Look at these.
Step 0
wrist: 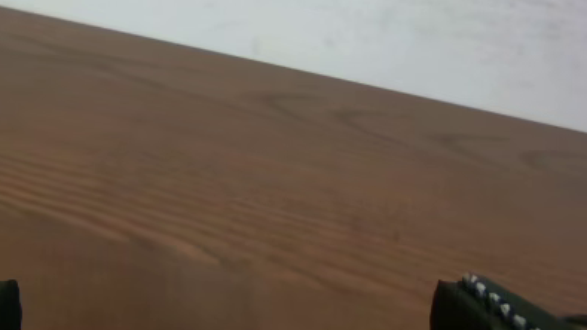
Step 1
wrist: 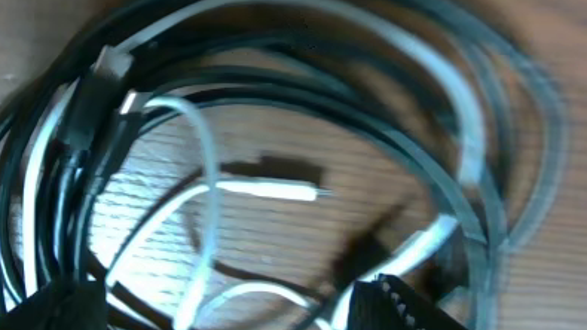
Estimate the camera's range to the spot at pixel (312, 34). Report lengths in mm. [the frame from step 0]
Somewhere near 591 millimetres.
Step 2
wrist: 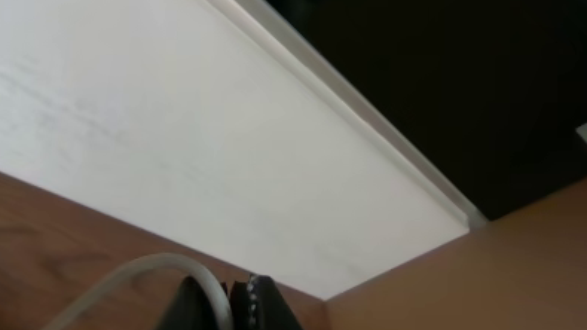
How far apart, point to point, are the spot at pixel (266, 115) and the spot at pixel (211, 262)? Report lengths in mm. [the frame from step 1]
I'd say 52 millimetres.
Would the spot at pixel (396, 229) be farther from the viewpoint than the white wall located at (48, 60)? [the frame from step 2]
Yes.
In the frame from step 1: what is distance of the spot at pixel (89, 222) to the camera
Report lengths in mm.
Close to 129 millimetres.
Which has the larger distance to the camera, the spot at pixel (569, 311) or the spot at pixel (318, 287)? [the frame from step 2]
The spot at pixel (318, 287), I'd say.
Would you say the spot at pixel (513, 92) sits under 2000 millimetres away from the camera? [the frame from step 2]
Yes.
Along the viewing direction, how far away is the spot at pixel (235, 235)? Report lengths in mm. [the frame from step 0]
It's 347 millimetres away.
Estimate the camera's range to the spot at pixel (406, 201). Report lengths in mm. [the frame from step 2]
Around 864 millimetres.
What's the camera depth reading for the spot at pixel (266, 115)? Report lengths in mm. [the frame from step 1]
Its depth is about 146 millimetres.
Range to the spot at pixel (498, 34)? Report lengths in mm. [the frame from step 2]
It's 793 millimetres away.
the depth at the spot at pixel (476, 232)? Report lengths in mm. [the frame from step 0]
Somewhere near 420 millimetres.
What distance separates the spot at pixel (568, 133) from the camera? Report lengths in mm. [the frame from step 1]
Close to 181 millimetres.
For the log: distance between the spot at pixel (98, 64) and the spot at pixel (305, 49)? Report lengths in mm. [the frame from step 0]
It comes to 250 millimetres.
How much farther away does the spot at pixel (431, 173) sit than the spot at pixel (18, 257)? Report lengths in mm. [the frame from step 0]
By about 199 millimetres.
